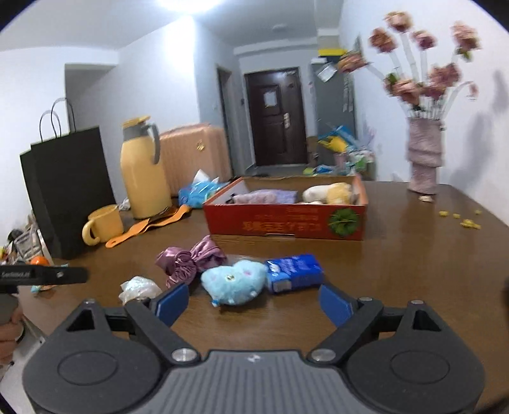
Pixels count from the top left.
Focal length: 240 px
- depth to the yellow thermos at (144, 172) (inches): 25
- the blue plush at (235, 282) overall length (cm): 8
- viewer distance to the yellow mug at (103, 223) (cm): 54
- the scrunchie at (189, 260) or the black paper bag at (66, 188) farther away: black paper bag
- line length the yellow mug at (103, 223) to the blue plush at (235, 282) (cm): 46
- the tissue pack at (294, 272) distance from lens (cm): 32
